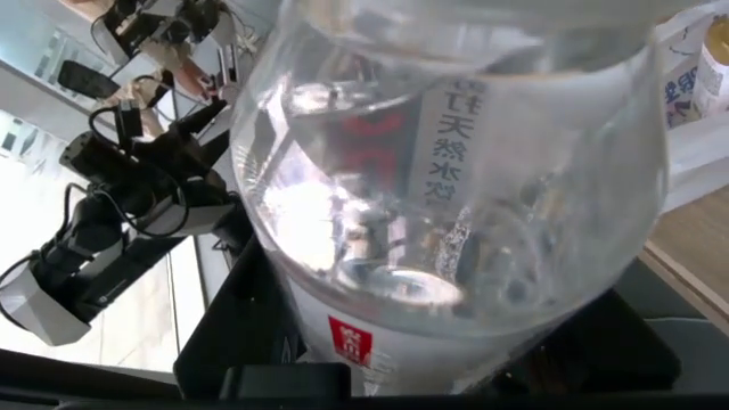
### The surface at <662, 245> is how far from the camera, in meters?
~0.45 meters.

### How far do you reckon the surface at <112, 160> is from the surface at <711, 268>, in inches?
~31 inches.

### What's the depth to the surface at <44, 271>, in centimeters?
~58 centimeters.

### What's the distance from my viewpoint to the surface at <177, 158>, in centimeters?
~59 centimeters.

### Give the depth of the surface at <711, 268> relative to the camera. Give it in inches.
~16 inches.

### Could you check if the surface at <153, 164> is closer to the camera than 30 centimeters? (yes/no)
No.

